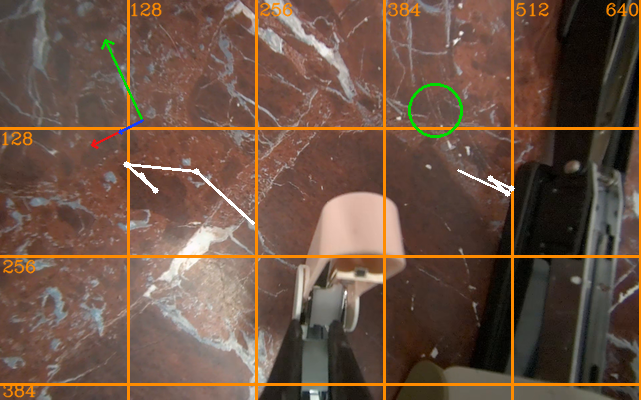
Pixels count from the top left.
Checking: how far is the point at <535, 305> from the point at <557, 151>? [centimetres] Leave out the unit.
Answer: 7.8
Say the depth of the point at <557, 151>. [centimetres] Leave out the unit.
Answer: 12.0
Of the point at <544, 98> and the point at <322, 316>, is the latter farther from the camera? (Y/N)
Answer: N
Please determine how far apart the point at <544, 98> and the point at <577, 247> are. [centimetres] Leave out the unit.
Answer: 8.7
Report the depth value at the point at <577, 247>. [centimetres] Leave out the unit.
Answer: 10.2
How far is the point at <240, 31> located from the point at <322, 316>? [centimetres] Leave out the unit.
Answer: 14.2
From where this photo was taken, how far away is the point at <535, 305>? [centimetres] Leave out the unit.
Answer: 11.9
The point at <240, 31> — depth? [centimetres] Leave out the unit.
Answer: 12.2
